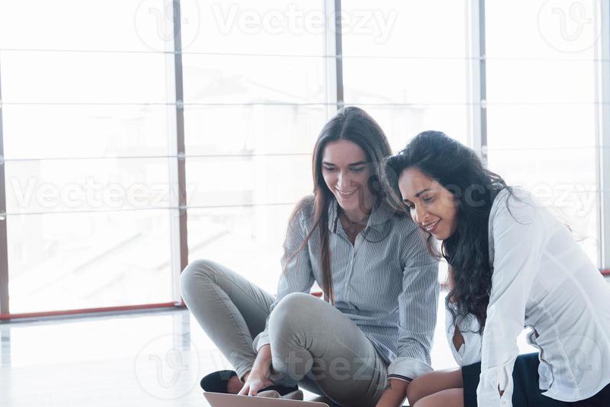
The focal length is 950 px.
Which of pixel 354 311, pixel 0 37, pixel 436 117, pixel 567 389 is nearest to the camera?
pixel 567 389

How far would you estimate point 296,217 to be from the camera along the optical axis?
2269 mm

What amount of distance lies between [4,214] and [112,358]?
4.23ft

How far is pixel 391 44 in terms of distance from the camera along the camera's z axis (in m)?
4.94

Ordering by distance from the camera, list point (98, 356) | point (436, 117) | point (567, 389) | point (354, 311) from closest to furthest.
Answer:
point (567, 389) < point (354, 311) < point (98, 356) < point (436, 117)

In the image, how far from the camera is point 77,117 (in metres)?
4.24

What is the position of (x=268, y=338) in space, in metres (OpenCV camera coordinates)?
(-0.08, 0.29, 2.06)

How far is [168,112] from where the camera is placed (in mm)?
4378

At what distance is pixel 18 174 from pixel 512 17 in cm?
275

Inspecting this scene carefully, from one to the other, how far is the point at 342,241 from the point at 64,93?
94.1 inches

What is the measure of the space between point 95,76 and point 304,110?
1.05m

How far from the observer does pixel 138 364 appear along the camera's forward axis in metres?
2.92

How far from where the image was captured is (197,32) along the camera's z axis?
444 centimetres

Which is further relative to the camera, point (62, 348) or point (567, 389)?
point (62, 348)

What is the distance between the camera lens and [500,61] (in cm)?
519

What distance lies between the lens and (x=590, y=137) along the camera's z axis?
5408 millimetres

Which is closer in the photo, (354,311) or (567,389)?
(567,389)

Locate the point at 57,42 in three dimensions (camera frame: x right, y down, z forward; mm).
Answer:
(-1111, -723, 4201)

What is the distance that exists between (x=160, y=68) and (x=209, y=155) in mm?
469

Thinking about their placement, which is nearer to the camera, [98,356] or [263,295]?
[263,295]

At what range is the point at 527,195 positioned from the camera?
68.4 inches

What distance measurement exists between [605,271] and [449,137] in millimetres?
3823

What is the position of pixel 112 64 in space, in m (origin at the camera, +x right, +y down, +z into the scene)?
(-0.88, -0.64, 4.30)
